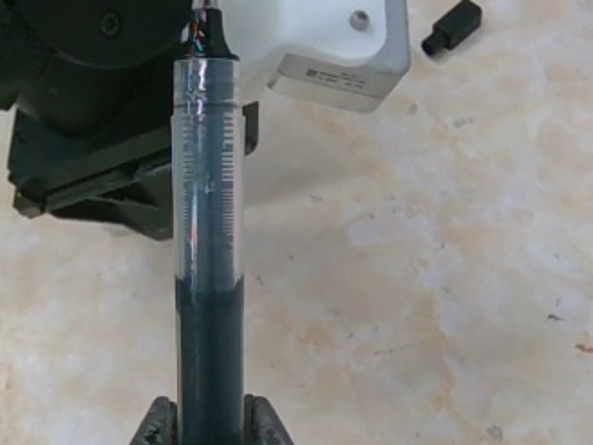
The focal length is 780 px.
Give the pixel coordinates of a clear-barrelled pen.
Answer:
(207, 232)

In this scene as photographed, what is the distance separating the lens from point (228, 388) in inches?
4.27

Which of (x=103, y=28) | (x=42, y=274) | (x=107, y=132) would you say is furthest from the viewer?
(x=42, y=274)

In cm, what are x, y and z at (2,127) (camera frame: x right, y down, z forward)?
(-16.2, -5.2, 42.9)

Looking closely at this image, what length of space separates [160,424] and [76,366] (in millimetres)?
249

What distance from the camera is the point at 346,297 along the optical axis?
1.167ft

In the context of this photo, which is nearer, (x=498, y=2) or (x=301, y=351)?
(x=301, y=351)

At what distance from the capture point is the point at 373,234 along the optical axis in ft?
1.215

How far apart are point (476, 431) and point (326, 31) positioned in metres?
0.175

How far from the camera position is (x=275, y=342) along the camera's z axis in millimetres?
348

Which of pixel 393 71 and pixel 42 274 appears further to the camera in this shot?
pixel 42 274

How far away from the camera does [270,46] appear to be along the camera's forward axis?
238 millimetres

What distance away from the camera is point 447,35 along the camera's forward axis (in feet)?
1.345

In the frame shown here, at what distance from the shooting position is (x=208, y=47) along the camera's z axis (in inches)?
4.22

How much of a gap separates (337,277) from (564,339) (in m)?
0.101

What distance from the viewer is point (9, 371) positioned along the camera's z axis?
355 mm

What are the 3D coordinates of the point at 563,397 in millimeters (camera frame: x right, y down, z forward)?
(109, 72, 323)

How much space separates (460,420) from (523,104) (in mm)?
163
